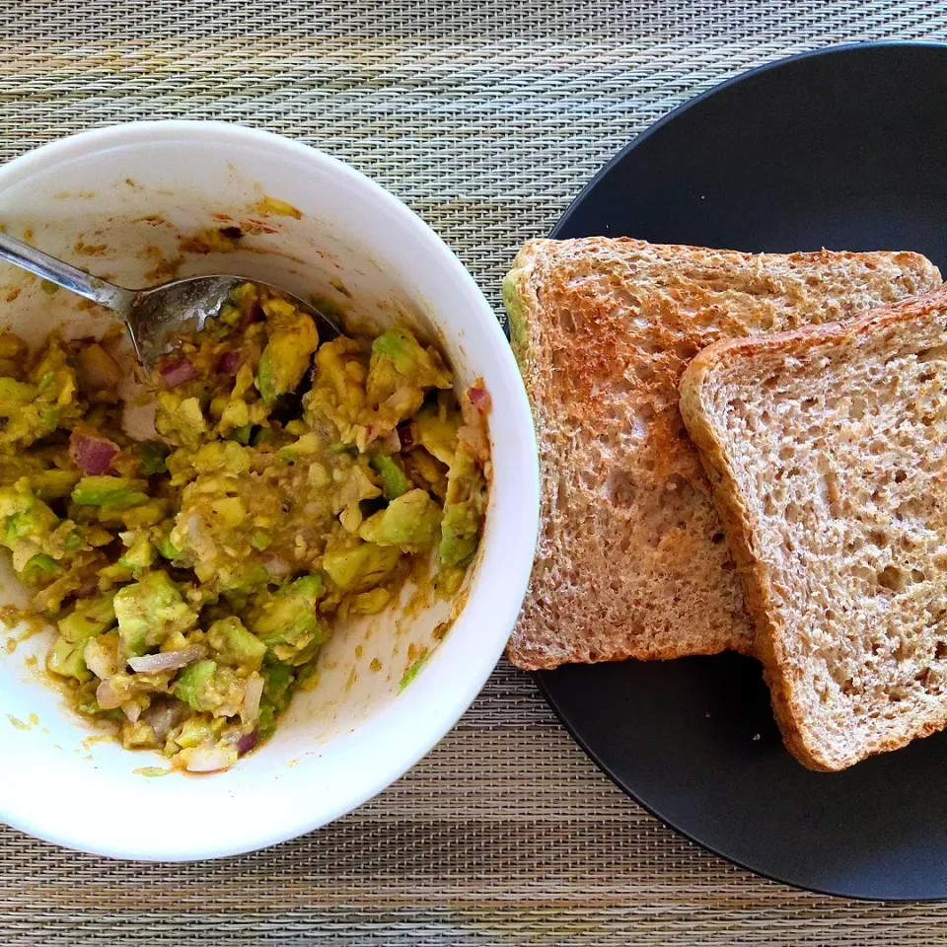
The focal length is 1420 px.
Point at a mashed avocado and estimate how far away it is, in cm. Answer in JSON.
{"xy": [229, 512], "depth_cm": 36.3}
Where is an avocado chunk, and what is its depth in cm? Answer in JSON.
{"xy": [462, 510], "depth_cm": 34.6}
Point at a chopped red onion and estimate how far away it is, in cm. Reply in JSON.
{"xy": [167, 660], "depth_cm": 35.9}
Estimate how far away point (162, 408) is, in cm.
37.0
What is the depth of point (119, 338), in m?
0.381
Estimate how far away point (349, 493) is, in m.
0.364
